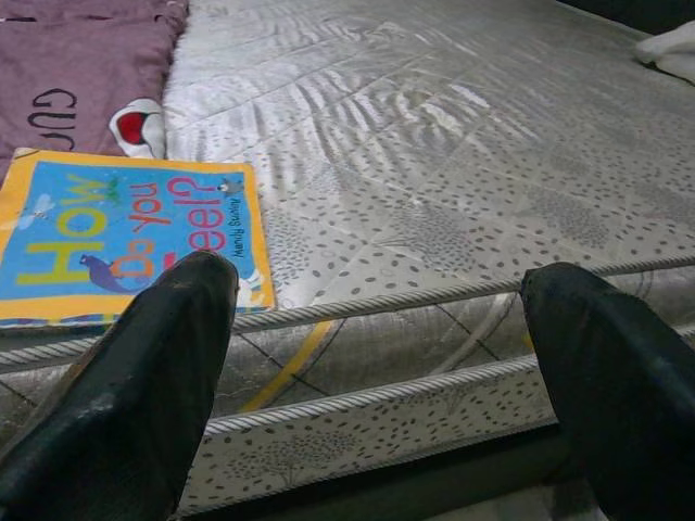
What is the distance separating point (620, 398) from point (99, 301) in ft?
0.971

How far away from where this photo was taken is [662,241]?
0.434m

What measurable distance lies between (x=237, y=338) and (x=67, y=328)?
10.1 cm

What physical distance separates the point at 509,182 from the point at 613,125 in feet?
1.008

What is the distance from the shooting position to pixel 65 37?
2.160 feet

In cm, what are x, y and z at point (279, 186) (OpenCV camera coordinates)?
(-6.8, -7.2, 44.8)

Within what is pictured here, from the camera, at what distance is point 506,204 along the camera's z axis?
1.499ft

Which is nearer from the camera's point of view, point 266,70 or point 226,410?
point 226,410

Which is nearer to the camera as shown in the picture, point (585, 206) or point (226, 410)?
point (226, 410)

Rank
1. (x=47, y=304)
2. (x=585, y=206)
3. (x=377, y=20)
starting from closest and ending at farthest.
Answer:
(x=47, y=304)
(x=585, y=206)
(x=377, y=20)

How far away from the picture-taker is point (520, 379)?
0.390 metres

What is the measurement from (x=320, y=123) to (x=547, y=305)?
1.707ft

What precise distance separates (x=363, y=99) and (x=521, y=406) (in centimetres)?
45.9

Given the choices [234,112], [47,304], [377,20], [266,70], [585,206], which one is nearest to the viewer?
[47,304]

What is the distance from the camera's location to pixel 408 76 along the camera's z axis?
0.753m

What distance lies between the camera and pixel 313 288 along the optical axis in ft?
1.114

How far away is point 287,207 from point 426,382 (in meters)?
0.200

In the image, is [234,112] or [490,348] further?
[234,112]

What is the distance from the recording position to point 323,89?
0.667 m

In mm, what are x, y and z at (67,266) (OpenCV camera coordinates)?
(-187, 6, 297)

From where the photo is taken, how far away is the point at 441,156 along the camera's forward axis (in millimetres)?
527

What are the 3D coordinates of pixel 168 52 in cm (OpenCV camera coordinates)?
(-27.6, -31.7, 68.4)

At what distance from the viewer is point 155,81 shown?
578 mm
